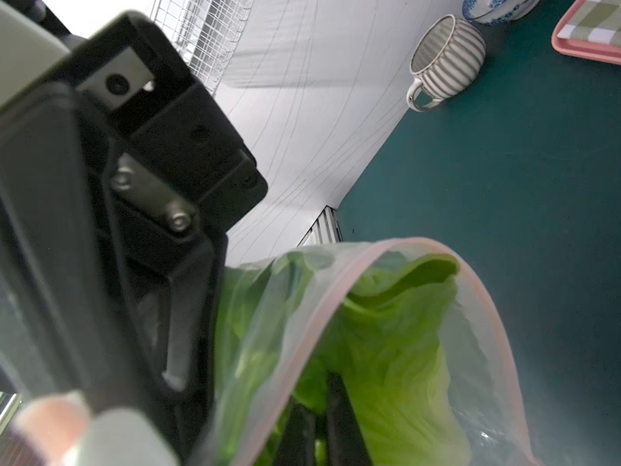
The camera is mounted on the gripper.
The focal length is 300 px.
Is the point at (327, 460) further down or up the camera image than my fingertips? down
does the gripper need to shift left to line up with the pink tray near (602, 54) nope
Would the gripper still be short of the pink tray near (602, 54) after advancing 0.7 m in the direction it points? nope
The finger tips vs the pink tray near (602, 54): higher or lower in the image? lower
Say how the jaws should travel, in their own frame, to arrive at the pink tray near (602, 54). right 0.287 m, up 0.097 m, forward 0.279 m
